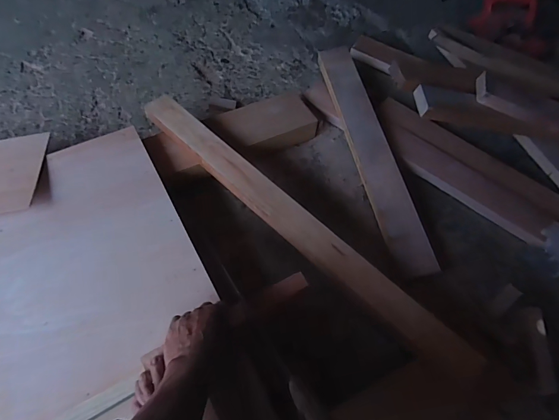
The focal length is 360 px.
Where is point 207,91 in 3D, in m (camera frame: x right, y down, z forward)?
(-0.198, -0.322, 0.980)

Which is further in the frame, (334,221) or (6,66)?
(6,66)

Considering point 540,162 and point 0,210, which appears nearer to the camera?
point 0,210

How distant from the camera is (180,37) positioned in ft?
3.548

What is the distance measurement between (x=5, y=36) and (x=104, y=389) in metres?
1.066

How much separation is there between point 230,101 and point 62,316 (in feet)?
2.022

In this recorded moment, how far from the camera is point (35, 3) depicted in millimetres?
1136

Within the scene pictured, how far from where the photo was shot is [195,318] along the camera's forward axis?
0.493 m

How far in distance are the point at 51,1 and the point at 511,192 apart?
1436 mm

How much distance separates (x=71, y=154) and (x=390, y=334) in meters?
0.713

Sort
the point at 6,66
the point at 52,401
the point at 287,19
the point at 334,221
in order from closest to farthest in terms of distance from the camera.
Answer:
the point at 52,401, the point at 334,221, the point at 6,66, the point at 287,19

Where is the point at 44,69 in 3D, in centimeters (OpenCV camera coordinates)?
(-65.1, -38.8, 99.5)

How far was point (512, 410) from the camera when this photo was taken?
611 millimetres

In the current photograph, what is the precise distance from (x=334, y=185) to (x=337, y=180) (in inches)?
0.63

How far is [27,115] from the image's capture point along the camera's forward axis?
915 mm

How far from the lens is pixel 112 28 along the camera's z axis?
1089mm

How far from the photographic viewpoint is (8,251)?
24.50 inches

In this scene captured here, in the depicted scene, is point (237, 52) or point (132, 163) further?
point (237, 52)

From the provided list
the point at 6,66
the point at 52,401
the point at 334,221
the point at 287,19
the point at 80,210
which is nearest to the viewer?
the point at 52,401

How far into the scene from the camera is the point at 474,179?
0.847 meters

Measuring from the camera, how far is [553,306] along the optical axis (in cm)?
69.8

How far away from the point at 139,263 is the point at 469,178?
752 millimetres

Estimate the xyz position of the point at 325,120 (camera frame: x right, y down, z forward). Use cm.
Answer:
(11.8, -23.1, 92.7)
